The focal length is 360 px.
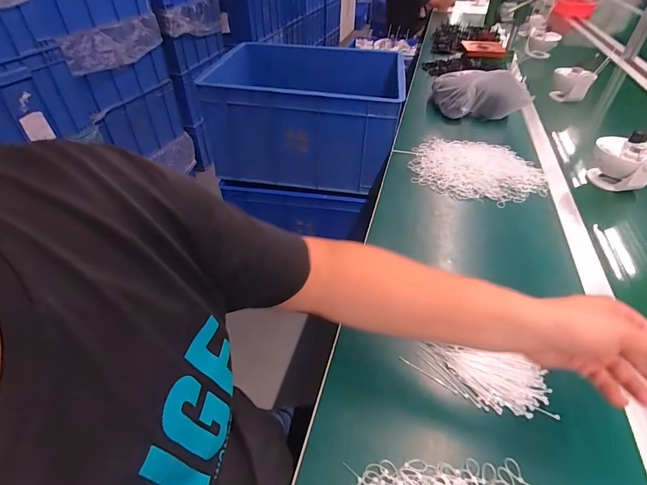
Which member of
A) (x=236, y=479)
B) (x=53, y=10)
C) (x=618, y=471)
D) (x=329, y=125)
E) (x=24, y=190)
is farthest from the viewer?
(x=53, y=10)

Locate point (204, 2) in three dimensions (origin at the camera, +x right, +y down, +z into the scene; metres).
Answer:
(-0.634, -1.280, 1.896)

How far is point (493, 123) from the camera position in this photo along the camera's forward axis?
1032 mm

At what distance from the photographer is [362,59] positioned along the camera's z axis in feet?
3.89

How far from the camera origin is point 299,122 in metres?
0.94

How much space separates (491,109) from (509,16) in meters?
0.67

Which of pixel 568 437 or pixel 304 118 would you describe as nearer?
pixel 568 437

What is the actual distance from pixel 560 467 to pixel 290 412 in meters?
0.37

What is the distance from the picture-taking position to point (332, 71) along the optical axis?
1261 millimetres

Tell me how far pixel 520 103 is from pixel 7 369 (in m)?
1.11

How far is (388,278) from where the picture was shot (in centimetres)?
37.2

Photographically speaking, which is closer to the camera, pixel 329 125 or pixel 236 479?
pixel 236 479

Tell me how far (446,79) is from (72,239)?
3.793 ft

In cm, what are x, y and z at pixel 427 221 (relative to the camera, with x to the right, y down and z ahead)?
(19.7, -4.0, 67.5)

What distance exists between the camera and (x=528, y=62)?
5.295ft

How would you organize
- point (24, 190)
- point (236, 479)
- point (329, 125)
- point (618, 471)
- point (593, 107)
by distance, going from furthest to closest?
point (593, 107), point (329, 125), point (618, 471), point (236, 479), point (24, 190)

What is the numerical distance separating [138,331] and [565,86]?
4.523 ft

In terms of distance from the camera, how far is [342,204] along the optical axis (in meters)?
1.04

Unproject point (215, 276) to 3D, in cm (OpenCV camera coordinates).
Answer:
(-8.6, 2.7, 28.3)

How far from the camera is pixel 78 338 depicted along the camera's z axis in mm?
185

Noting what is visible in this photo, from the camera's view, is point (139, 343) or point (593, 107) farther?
point (593, 107)

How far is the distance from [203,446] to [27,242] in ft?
0.59

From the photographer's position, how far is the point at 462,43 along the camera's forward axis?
1518 millimetres
